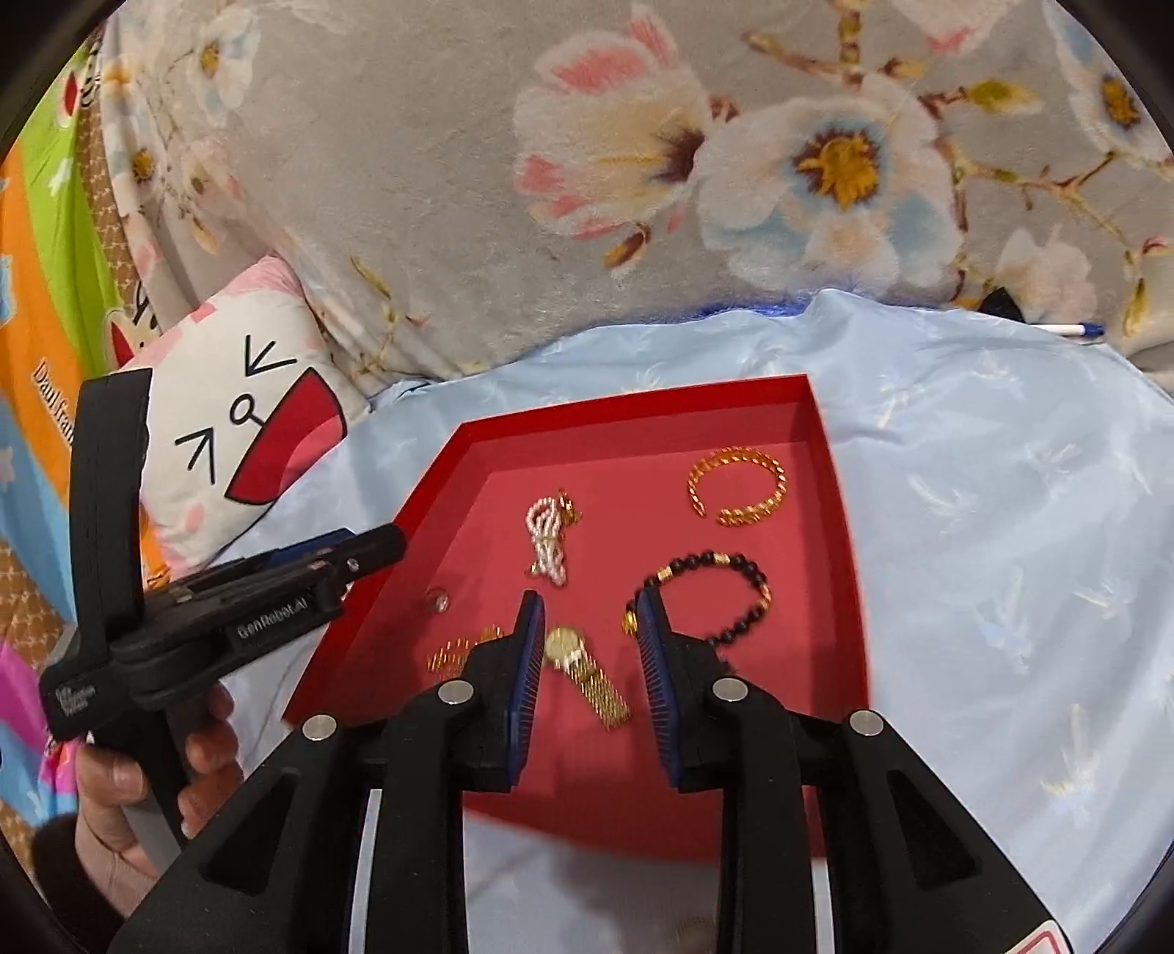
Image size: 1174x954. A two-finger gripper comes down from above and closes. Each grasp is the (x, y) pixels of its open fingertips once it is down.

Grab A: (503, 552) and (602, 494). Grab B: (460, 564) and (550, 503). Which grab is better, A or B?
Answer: A

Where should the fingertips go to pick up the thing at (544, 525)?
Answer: [[515, 547], [583, 536]]

